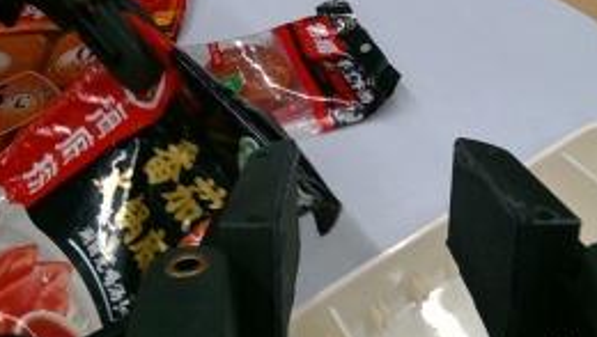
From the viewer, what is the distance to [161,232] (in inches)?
8.36

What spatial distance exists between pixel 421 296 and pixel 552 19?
0.283 meters

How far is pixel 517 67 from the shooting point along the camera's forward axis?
35.9cm

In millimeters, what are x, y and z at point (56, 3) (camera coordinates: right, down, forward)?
(-105, -73, 221)

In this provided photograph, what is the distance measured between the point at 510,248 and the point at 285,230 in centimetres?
3.4

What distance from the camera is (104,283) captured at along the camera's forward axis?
204 millimetres

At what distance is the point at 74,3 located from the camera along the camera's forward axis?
22.2 centimetres

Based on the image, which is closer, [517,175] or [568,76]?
[517,175]

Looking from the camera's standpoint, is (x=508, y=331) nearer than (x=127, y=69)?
Yes

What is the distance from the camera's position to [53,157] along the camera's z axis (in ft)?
0.747

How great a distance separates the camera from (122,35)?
226 mm

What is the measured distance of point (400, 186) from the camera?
0.298 meters

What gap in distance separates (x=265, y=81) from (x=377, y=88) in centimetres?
7.7

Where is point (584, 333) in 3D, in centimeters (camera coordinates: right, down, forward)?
(3.9, 2.3, 6.6)

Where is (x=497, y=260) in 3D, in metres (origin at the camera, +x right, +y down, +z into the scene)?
(0.032, 0.015, 0.078)

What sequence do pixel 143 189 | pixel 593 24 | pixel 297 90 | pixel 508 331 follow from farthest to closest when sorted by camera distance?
pixel 593 24 → pixel 297 90 → pixel 143 189 → pixel 508 331

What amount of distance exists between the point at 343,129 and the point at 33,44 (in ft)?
0.770

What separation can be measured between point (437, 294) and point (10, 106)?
0.280 metres

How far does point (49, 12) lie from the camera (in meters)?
0.228

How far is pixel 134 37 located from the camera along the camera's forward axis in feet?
0.749

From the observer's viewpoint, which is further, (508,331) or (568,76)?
(568,76)

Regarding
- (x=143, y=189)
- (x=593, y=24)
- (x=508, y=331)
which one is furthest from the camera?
(x=593, y=24)

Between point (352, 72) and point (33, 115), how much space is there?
0.683 ft
